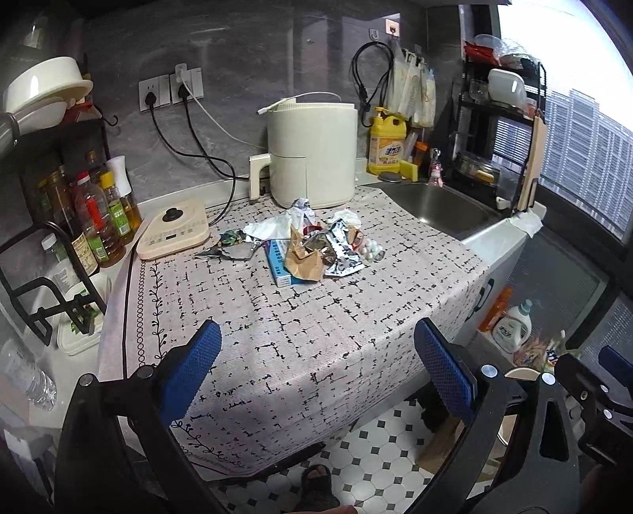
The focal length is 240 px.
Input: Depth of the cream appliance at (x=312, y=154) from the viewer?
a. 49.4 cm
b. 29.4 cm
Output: a. 49.4 cm
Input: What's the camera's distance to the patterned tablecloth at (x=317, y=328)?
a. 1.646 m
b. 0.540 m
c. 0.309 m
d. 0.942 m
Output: c. 0.309 m
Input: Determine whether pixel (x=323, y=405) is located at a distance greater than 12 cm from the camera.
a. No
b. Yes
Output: b. Yes
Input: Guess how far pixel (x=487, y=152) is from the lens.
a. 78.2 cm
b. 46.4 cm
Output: a. 78.2 cm
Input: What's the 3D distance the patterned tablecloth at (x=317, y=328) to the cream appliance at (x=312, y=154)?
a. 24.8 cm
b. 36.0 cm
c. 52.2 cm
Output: b. 36.0 cm
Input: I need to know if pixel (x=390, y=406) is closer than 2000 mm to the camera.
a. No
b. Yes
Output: b. Yes
